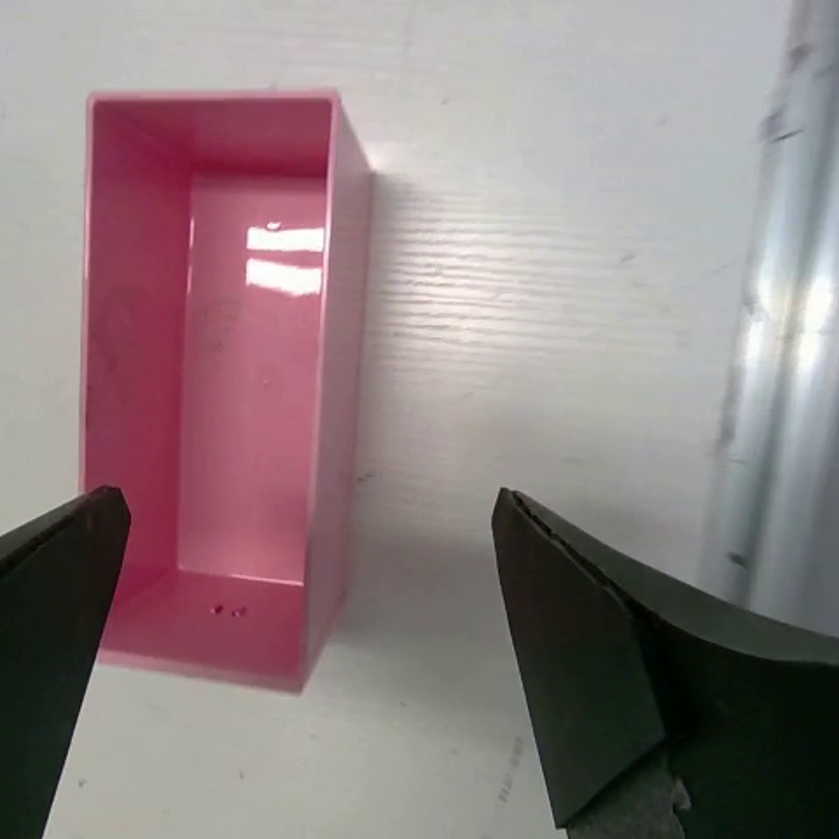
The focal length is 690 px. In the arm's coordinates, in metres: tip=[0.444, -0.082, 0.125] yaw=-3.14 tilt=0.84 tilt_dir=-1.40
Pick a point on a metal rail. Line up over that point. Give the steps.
Metal rail: at (808, 298)
Spot straight below the gripper: (376, 455)
Gap right in the picture ≈ 0.147 m
Gap up in the picture ≈ 0.058 m
Picture right, in the arm's axes = (cos(yaw), sin(yaw)) = (cos(-3.14), sin(-3.14)) = (-1.000, -0.002)
Picture up, in the arm's axes = (-sin(yaw), cos(yaw)) = (0.002, -1.000)
Move = gap right · picture right + gap up · picture up = 0.147 · (-1.000, -0.002) + 0.058 · (0.002, -1.000) = (-0.147, -0.058) m
Target = tip + move = (0.444, -0.082) + (-0.147, -0.058) = (0.297, -0.140) m
Distance to move = √((-0.147)² + (-0.058)²) = 0.158 m
Lined up before the move (within 0.02 m)? 0.158 ≥ 0.02, so no
